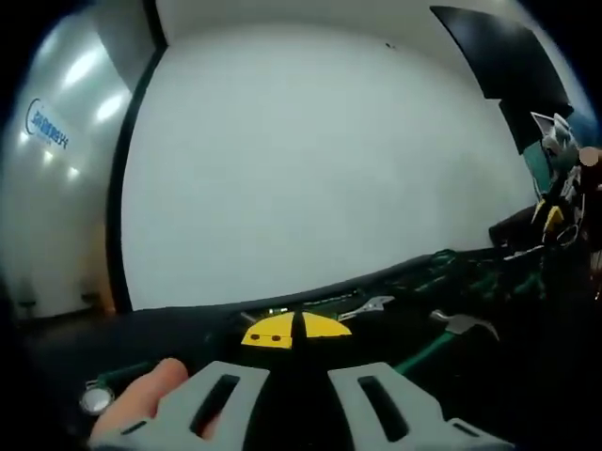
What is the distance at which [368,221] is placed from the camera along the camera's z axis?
2.380ft

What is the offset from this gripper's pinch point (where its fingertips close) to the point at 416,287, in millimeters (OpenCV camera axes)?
(193, 59, 169)

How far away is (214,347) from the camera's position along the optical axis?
18.6 cm

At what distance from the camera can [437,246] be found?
0.79 m

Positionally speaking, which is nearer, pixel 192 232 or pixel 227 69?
pixel 192 232

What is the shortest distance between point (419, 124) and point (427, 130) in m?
0.07

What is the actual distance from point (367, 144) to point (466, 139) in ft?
3.09

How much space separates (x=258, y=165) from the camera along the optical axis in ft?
2.21

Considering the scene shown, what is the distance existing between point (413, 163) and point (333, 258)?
59.6cm

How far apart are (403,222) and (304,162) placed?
47.2 cm

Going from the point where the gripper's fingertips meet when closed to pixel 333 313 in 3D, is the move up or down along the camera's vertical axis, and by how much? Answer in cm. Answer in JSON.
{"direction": "down", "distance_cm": 8.4}

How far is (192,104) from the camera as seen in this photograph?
653mm

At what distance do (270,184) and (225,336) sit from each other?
21.09 inches

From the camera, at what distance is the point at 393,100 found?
859 millimetres

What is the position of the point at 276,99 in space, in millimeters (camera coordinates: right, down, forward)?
(-127, -537, 728)

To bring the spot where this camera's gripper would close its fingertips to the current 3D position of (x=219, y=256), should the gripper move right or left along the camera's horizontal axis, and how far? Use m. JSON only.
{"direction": "left", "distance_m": 0.278}

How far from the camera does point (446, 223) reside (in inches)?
32.15

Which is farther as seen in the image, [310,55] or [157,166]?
[310,55]

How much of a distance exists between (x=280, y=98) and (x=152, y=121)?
1.964 ft

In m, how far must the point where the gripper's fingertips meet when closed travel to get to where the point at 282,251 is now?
0.53

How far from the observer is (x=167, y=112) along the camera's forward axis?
2.052ft

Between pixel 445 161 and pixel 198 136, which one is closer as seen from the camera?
pixel 198 136

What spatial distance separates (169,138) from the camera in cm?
61.6

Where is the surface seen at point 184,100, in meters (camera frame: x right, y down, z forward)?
(-0.548, -0.564, 0.648)

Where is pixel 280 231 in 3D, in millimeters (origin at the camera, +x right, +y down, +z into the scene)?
(-82, 24, 656)

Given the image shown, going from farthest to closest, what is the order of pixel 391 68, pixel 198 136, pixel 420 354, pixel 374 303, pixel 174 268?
pixel 391 68 > pixel 198 136 > pixel 174 268 > pixel 374 303 > pixel 420 354

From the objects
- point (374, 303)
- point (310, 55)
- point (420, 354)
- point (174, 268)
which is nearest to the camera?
point (420, 354)
